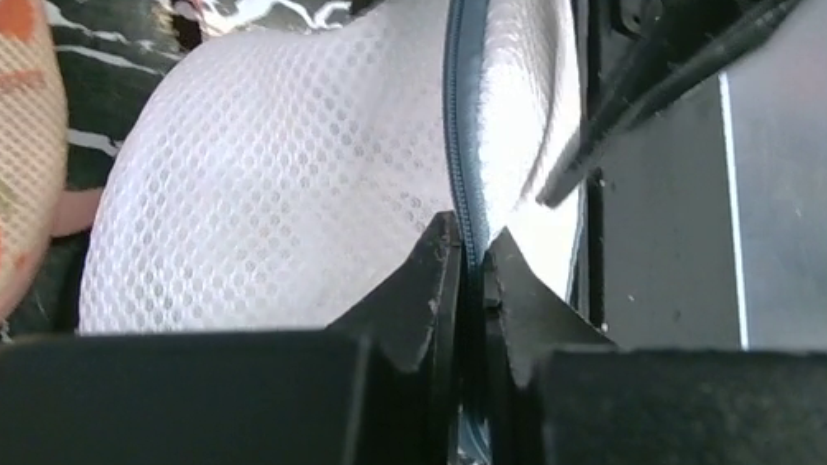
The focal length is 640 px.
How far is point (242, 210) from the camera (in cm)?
15.7
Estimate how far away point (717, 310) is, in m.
0.419
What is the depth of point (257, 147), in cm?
16.5
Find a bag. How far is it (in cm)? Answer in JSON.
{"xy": [287, 167], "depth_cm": 16.1}
